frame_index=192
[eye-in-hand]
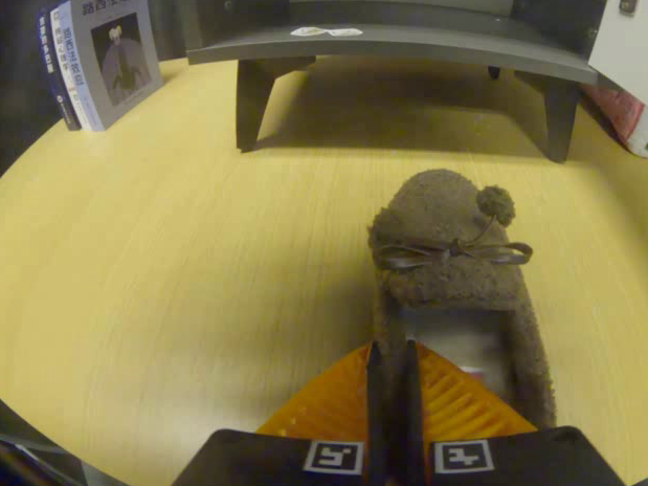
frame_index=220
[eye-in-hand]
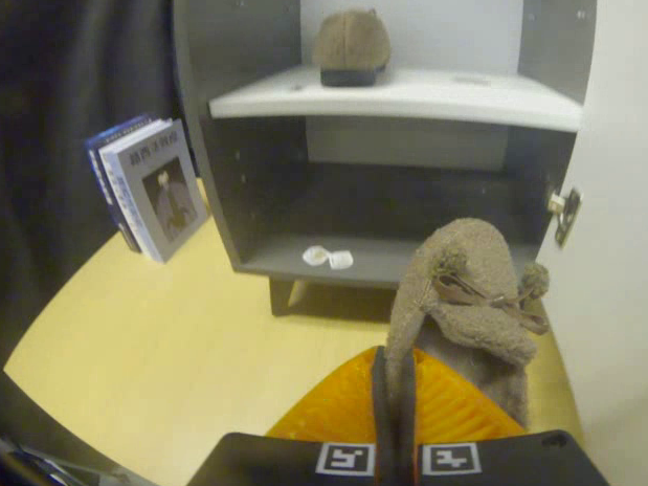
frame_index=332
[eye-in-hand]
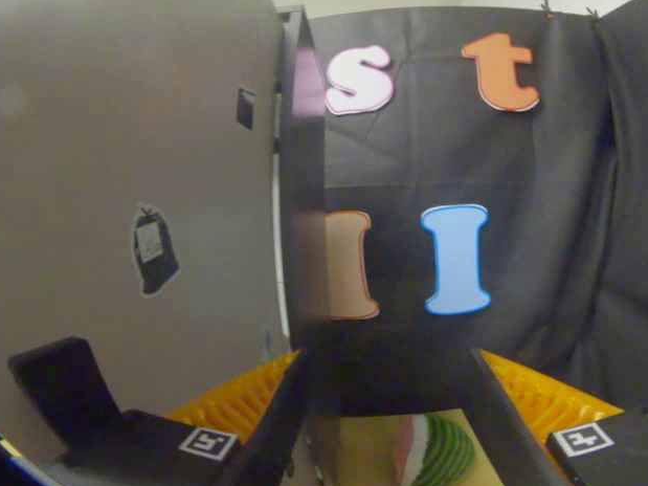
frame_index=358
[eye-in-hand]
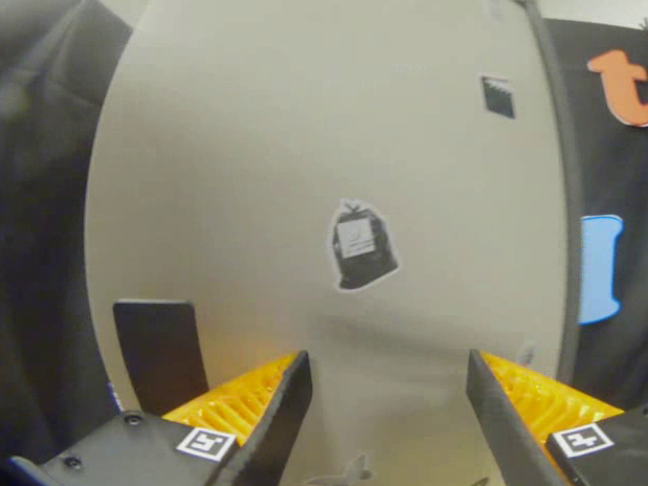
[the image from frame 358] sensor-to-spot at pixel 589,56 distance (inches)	20.9
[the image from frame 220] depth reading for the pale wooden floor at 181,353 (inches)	16.2
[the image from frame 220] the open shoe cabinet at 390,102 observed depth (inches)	9.5
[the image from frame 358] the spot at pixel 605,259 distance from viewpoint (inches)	22.4
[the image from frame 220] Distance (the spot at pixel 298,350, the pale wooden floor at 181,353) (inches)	6.5
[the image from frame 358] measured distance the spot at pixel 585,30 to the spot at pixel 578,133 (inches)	14.4
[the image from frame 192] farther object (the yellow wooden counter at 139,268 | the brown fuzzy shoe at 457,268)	yellow wooden counter
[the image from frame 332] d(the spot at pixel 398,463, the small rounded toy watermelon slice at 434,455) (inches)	2.9
